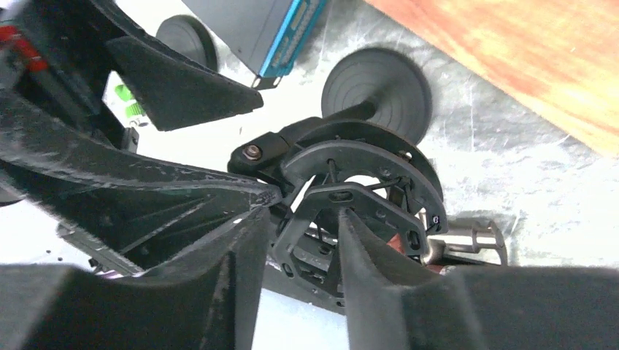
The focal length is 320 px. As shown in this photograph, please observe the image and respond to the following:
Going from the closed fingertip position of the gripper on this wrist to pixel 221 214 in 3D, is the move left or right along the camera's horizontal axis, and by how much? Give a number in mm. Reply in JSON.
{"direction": "left", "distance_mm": 42}

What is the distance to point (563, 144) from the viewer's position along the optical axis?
24.4cm

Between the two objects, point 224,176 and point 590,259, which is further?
point 590,259

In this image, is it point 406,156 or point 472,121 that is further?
point 472,121

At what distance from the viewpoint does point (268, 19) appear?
0.27m

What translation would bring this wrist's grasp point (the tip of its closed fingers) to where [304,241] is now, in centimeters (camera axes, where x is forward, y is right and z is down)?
(1.3, 0.0, 1.6)

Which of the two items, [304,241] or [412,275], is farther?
[304,241]

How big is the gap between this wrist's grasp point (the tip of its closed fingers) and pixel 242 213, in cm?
3.5

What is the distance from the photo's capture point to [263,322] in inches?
21.24

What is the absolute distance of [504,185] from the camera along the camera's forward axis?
0.903 ft

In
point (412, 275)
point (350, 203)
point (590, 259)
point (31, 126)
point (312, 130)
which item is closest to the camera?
point (412, 275)

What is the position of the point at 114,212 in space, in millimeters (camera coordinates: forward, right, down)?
(141, -90, 18)

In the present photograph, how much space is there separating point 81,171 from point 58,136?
0.01 metres

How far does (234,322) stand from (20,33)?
142 millimetres

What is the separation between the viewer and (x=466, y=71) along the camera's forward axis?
263mm

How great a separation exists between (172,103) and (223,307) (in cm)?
16.7

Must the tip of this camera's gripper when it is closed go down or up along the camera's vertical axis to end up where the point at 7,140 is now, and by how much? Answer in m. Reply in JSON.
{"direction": "up", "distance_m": 0.028}

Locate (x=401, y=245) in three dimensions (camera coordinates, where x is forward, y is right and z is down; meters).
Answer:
(0.143, 0.039, 0.032)

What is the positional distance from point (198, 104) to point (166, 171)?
0.307ft

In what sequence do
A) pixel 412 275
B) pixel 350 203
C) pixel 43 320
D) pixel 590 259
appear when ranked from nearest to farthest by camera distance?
pixel 43 320, pixel 412 275, pixel 350 203, pixel 590 259

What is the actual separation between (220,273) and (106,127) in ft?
0.50

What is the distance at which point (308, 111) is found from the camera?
0.36 m

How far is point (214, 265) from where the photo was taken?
0.08 meters

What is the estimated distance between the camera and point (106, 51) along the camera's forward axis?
176 millimetres

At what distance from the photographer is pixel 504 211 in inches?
11.12

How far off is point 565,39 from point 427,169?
0.526 feet

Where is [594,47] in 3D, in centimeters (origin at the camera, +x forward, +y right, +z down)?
(20.8, 18.5, -8.4)
